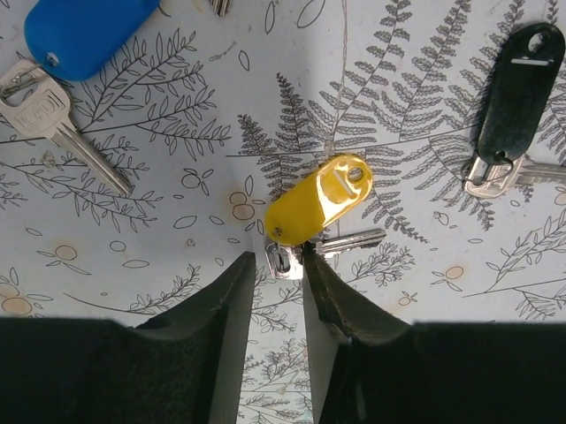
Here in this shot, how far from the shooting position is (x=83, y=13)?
0.100 metres

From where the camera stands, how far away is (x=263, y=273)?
6.22 inches

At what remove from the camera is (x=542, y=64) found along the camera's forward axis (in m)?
0.117

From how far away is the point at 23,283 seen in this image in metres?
0.153

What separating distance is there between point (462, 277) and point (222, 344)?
0.451 feet

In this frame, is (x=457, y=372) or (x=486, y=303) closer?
(x=457, y=372)

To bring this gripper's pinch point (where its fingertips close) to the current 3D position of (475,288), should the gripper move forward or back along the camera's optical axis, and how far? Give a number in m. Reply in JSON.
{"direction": "forward", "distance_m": 0.022}

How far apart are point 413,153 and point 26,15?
0.137m

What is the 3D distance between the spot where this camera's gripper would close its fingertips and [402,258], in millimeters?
59

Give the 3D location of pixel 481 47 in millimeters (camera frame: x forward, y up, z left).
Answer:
(116, 58, -67)

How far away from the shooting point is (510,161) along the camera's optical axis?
0.427 ft

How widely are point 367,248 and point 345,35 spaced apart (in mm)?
87

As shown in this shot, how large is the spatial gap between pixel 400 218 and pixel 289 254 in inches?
1.98

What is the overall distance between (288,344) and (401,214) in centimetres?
9.2

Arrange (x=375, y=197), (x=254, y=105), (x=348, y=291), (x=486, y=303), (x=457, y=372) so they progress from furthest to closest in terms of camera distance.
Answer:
(x=486, y=303) > (x=375, y=197) > (x=254, y=105) > (x=348, y=291) > (x=457, y=372)

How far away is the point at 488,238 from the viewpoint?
156mm

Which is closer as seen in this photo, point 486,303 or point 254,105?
point 254,105

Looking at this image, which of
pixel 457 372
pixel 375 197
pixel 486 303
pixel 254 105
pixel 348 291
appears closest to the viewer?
pixel 457 372

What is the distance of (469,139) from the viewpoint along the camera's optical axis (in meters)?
0.132

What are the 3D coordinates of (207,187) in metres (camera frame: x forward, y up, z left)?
(0.135, 0.011, 0.031)

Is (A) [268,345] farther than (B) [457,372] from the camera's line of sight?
Yes

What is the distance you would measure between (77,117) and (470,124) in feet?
0.470

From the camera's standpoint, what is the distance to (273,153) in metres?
0.130

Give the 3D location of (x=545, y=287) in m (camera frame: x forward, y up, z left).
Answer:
(0.174, -0.036, -0.133)

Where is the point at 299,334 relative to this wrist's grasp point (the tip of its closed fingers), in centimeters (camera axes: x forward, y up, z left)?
(3.0, -4.3, -1.1)

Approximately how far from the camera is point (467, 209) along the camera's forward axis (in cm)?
14.8

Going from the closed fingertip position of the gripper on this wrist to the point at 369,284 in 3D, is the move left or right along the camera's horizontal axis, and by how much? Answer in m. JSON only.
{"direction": "right", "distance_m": 0.044}
